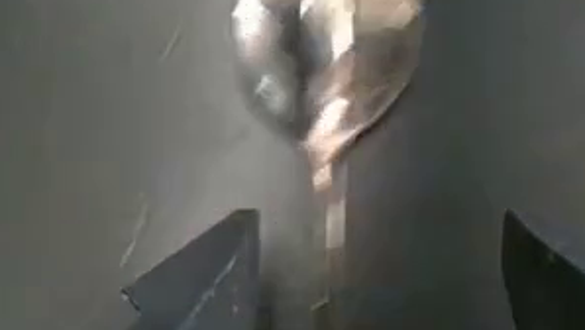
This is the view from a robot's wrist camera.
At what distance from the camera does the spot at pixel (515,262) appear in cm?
10.0 centimeters
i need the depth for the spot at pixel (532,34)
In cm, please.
14.2 centimeters
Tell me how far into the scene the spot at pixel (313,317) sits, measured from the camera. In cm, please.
12.5 centimeters
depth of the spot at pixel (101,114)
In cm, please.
13.9 centimeters
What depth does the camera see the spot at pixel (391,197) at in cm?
13.2 centimeters
